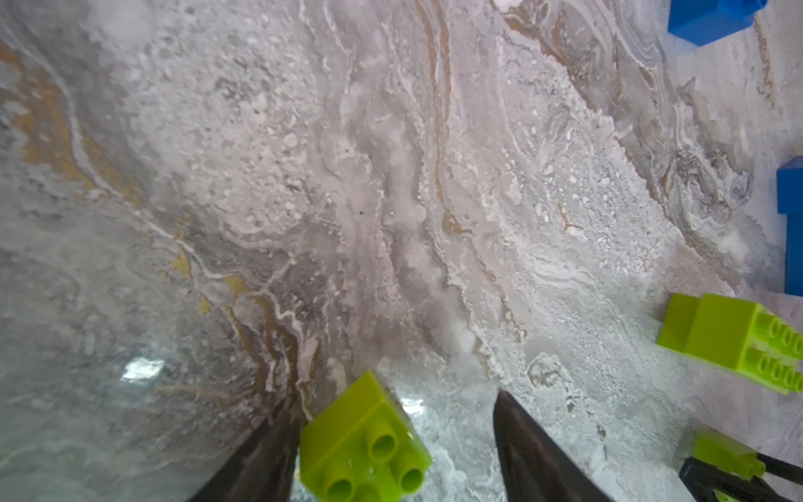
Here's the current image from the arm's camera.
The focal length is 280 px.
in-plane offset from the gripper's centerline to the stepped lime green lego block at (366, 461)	left: 1.0 centimeters, down: 0.7 centimeters
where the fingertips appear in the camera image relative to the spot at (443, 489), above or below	above
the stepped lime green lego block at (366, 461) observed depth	8.7 centimeters
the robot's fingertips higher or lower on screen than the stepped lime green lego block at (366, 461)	higher
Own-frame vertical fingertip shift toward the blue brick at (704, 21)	up
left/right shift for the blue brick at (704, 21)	right: 15.0 centimeters
